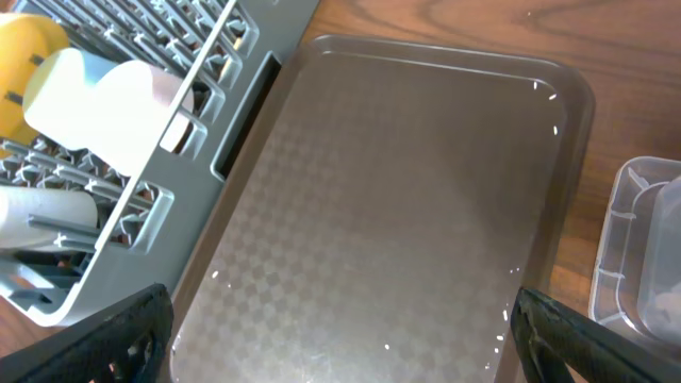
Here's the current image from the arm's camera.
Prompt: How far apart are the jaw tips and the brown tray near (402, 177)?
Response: Around 235mm

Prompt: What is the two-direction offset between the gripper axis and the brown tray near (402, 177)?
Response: Right 58mm / down 50mm

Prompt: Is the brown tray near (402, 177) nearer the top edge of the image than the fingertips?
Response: Yes

